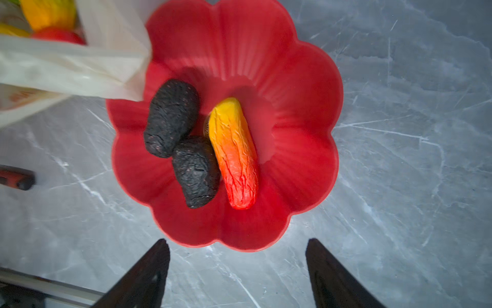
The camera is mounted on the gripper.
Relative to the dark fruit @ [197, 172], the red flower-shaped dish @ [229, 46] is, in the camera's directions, 0.03 metres right, 0.13 metres up and 0.01 metres forward.
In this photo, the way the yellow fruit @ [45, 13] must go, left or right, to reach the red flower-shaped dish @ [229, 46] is right.
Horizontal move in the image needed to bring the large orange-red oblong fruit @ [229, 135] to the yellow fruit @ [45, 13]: left.
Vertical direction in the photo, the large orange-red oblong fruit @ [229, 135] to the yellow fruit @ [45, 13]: up.
